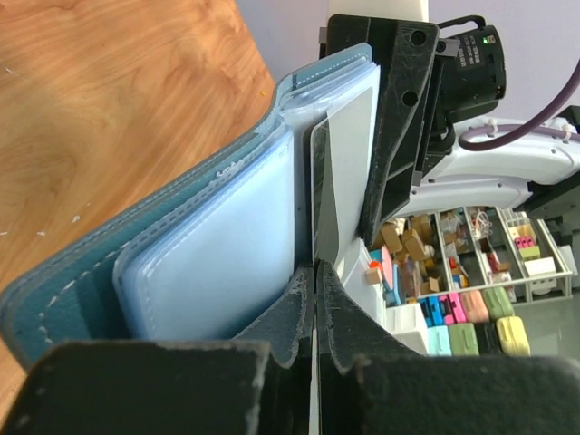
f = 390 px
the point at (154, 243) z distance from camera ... 7.8 cm
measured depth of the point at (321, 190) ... 13.1 cm
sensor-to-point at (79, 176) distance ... 28.3 cm
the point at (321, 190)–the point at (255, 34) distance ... 62.7 cm
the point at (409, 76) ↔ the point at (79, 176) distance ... 22.9 cm
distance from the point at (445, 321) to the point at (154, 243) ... 433.2 cm
